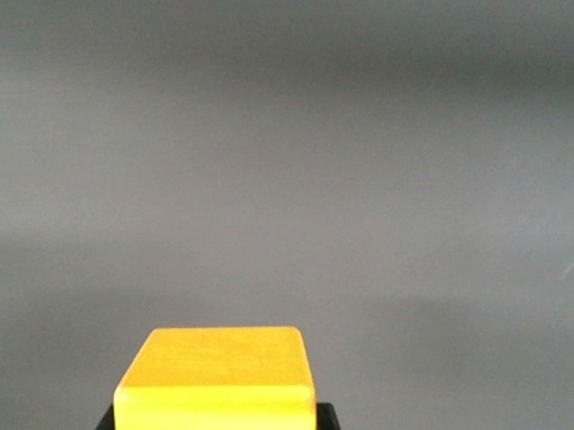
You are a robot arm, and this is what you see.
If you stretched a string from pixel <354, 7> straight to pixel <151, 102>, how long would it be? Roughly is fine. Straight line: 15cm.
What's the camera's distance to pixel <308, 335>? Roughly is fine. Depth: 38cm.
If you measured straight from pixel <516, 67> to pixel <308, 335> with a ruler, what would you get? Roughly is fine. ~23cm
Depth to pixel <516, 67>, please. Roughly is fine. That's 37cm.
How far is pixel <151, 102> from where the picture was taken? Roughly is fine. The camera is 36cm from pixel <151, 102>.
